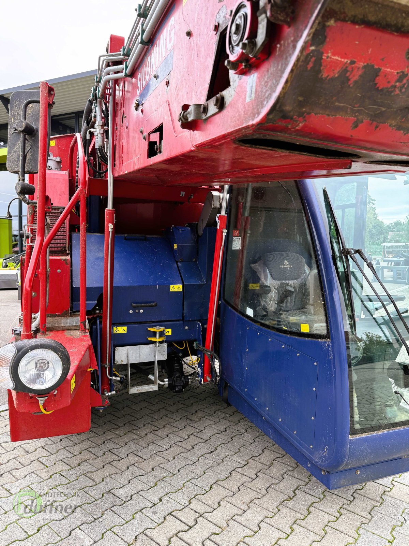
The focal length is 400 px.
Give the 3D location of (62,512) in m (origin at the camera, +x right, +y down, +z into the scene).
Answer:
(-0.82, 1.39, 2.32)

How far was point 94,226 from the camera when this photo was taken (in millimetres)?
3941

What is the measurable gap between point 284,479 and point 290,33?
8.76 feet

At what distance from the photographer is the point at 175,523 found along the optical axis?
225cm

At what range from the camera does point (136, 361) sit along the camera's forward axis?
10.8 ft

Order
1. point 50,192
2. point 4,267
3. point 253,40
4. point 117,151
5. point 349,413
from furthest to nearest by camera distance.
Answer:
1. point 4,267
2. point 50,192
3. point 117,151
4. point 349,413
5. point 253,40

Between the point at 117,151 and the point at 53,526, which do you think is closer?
the point at 53,526

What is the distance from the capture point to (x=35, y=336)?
7.75 ft

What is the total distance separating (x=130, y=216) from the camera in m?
3.89

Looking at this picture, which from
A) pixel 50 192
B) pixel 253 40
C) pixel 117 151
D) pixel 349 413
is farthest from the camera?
pixel 50 192

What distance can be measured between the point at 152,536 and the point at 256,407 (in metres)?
1.04

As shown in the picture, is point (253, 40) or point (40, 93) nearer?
point (253, 40)

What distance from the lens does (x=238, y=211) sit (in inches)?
123

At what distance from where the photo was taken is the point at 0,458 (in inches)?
112

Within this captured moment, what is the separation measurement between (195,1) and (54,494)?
2711mm

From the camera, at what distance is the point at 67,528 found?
219 centimetres

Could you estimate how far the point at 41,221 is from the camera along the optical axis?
2.26 meters

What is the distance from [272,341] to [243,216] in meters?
1.01

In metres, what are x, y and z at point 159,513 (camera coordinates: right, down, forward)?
(-0.26, 1.40, 2.33)

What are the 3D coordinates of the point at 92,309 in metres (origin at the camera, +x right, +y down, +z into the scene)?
(-0.90, 0.29, 3.21)

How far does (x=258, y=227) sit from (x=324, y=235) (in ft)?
2.36

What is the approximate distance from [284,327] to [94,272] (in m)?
1.57

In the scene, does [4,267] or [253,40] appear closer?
[253,40]
